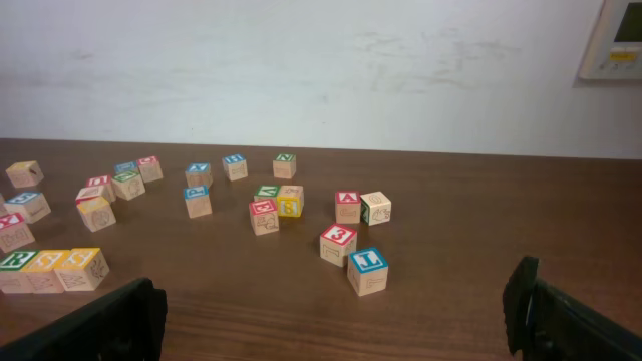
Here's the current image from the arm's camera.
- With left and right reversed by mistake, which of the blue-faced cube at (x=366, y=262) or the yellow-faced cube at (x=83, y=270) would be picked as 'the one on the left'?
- The blue-faced cube
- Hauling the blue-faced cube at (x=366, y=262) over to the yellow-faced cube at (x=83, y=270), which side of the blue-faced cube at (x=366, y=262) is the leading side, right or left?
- Left
